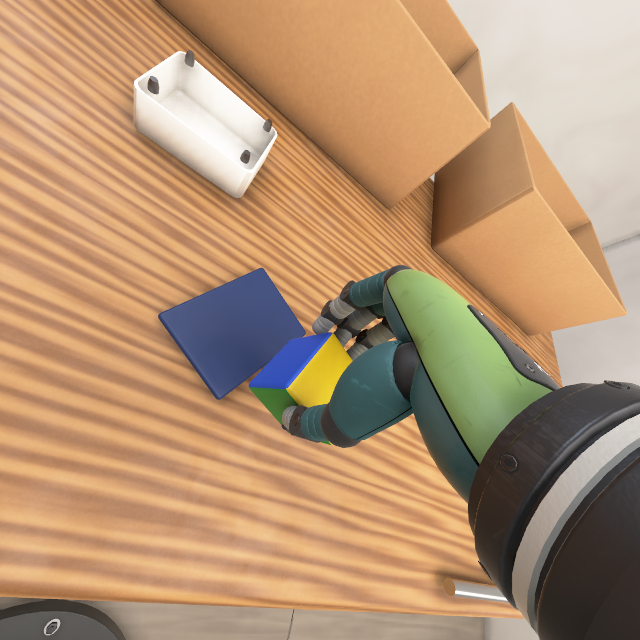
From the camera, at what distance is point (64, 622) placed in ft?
1.941

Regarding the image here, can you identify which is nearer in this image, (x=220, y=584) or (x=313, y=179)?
(x=220, y=584)

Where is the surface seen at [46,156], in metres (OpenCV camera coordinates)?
(-0.247, -0.148, 0.241)

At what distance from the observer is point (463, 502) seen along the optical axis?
412mm

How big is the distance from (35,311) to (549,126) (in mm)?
1897

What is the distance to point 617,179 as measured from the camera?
1360 millimetres

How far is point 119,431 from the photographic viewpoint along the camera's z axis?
0.213m

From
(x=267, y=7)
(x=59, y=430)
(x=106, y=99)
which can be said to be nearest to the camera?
(x=59, y=430)

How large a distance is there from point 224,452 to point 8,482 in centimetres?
13.8

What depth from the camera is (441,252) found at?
0.600m

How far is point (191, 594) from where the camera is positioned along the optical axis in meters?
0.208

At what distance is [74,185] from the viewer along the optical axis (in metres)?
0.246

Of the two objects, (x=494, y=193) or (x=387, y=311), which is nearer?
(x=387, y=311)

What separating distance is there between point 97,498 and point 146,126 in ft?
1.152

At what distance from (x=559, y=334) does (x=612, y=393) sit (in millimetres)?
2134

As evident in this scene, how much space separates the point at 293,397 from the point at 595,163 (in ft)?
6.535

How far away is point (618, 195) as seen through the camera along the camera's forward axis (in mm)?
1418

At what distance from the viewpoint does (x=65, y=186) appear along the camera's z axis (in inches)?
9.52

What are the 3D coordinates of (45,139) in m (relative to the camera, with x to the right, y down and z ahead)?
(-0.252, -0.166, 0.244)

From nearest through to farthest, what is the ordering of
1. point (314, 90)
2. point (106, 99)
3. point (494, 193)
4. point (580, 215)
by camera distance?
point (106, 99)
point (314, 90)
point (494, 193)
point (580, 215)

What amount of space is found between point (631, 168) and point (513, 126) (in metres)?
1.393

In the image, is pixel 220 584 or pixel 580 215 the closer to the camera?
pixel 220 584

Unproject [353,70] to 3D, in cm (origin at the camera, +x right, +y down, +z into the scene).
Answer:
(4.7, -35.1, 37.4)
